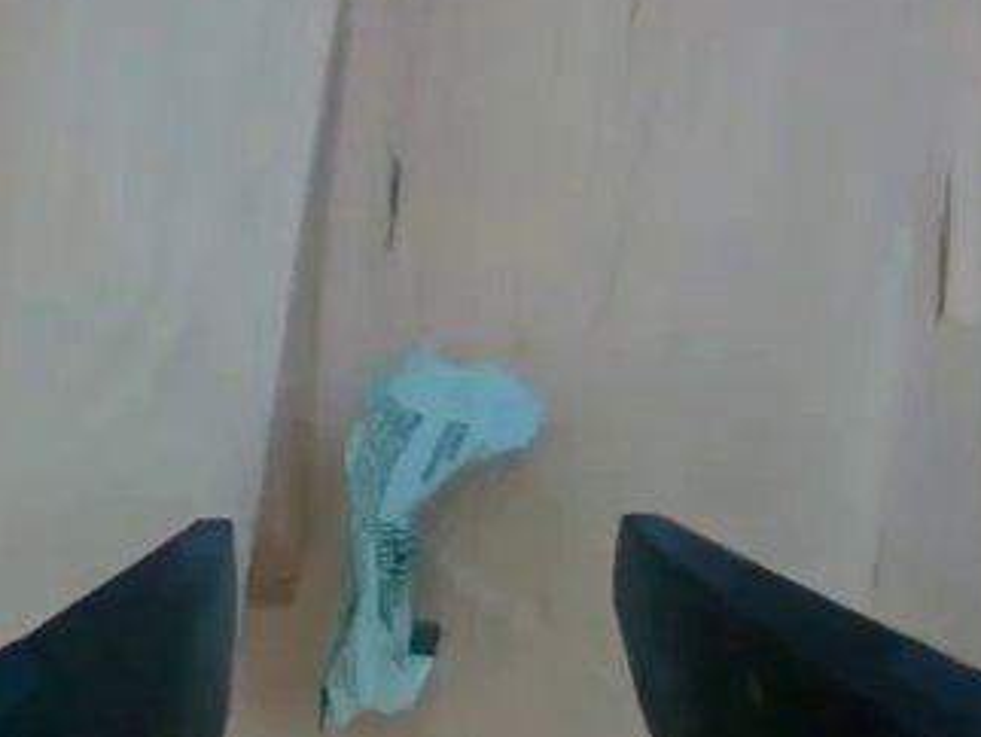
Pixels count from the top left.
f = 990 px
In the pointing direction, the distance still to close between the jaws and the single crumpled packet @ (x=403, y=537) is 2 cm.
